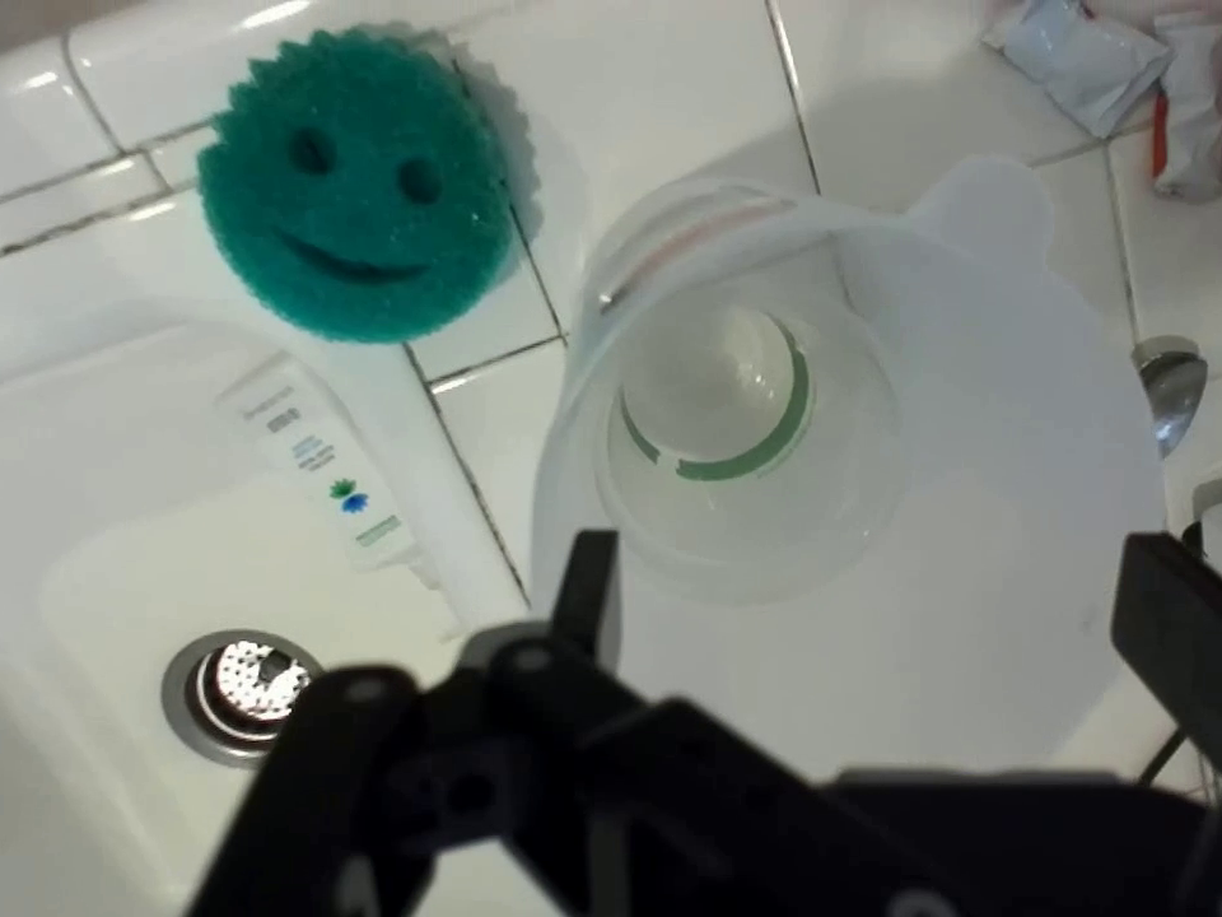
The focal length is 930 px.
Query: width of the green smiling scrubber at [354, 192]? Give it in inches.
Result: ~3.7 in
